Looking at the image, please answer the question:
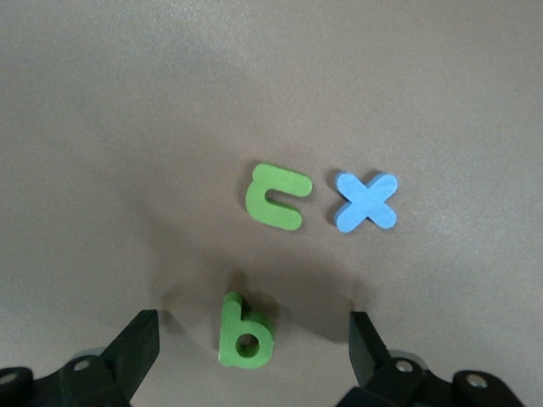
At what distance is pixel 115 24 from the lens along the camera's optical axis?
12.7 centimetres

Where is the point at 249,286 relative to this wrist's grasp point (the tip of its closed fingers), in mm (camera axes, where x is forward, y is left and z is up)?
(-17, 1, 27)

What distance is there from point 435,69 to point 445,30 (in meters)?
0.01

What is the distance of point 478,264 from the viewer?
14.3 centimetres

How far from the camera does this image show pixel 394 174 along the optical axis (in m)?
0.14

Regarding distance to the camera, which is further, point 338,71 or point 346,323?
point 346,323

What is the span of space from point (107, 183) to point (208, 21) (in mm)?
78

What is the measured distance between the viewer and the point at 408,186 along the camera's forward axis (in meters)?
0.14

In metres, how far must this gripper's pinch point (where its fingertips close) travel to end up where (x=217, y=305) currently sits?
0.03

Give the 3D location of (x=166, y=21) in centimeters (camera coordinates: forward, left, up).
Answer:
(12.6, 4.2, 7.2)

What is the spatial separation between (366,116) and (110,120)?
10.4 cm

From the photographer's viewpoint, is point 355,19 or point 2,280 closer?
point 355,19

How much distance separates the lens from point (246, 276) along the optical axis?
5.75 inches

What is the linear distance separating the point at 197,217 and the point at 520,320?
15.2cm

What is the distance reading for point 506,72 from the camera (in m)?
0.13

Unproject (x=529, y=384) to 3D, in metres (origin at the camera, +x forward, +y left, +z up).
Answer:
(0.154, -0.120, -0.084)

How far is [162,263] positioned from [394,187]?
0.10 meters

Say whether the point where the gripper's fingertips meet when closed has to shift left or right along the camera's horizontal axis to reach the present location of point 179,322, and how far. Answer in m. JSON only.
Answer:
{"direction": "left", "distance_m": 0.033}

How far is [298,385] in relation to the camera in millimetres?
156

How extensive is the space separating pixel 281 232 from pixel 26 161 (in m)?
0.11

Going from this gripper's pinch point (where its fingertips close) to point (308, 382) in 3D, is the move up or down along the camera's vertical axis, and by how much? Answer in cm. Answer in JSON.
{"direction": "down", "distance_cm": 2.2}

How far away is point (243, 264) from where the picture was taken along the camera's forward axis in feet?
0.48

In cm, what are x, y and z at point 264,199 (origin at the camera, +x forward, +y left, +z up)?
(13.2, 0.4, 0.3)

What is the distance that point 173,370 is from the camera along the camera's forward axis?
156mm
